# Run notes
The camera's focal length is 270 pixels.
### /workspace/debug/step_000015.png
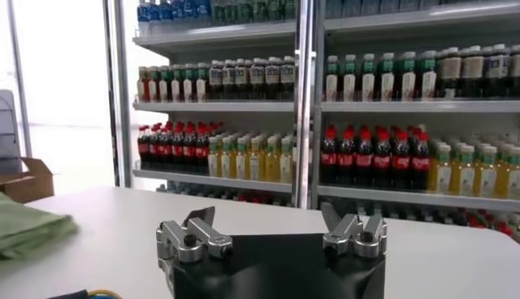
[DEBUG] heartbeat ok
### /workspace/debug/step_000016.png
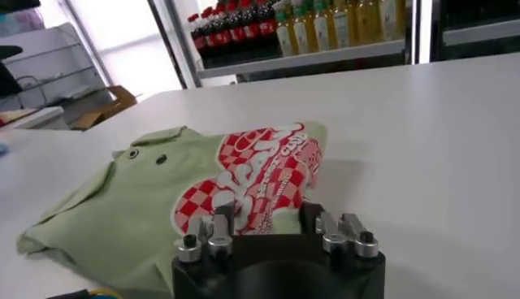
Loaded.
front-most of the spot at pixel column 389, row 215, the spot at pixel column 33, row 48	The spot at pixel column 389, row 215
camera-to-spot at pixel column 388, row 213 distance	8.1 inches
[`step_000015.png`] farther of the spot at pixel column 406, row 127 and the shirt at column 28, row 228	The spot at pixel column 406, row 127
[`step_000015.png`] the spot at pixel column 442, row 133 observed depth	50.6 inches
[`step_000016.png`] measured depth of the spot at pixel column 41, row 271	10.2 inches
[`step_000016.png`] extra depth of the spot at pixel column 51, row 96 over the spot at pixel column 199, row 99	77.6 inches
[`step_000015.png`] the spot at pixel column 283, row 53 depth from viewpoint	55.3 inches
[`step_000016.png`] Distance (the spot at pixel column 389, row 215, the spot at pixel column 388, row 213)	0.1 inches
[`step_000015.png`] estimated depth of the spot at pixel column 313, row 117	41.4 inches
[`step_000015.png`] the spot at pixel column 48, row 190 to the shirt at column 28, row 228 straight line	95.3 inches
